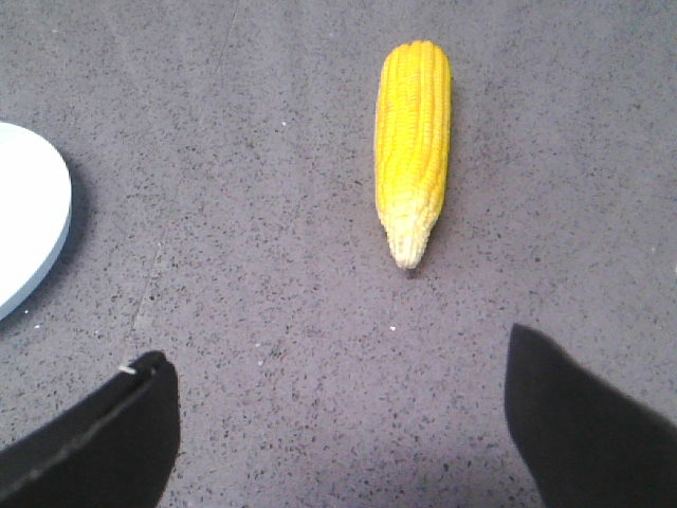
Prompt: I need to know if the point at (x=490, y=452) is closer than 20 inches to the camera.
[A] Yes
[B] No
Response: A

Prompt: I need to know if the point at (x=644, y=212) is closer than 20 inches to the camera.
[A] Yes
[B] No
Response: A

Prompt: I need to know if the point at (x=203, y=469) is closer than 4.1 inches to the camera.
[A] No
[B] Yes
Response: A

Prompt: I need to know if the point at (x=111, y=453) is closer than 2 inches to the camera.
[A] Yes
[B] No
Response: B

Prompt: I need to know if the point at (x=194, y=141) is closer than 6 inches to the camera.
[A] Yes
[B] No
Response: B

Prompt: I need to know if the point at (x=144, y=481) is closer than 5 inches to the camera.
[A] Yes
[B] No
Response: A

